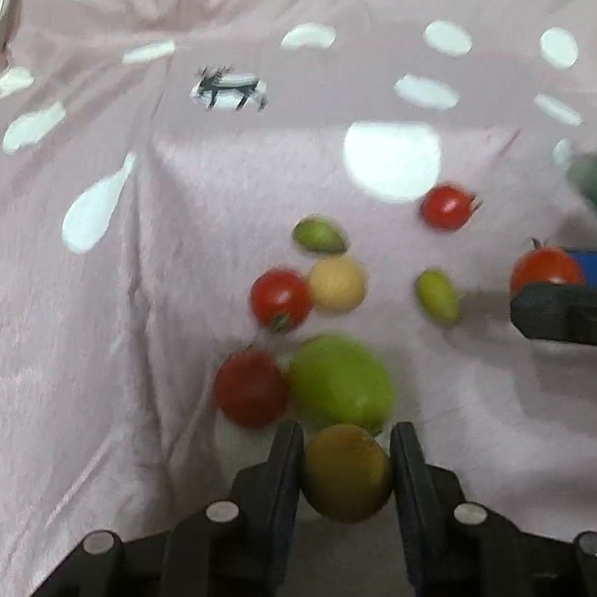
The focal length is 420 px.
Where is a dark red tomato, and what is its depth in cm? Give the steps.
Position in the image: (250, 384)
Edge pixels: (230, 355), (269, 424)
Span in pixels = √((269 − 230)² + (424 − 355)²) = 79 px
Physical span ≈ 2.9 cm
Depth = focal length × physical span / span in pixels = 420 × 2.9 / 79 = 15.4 cm
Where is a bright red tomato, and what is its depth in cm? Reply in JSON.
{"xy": [547, 264], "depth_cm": 12.6}
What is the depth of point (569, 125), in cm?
40.6
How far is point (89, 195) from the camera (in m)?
0.217
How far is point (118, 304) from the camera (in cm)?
14.4
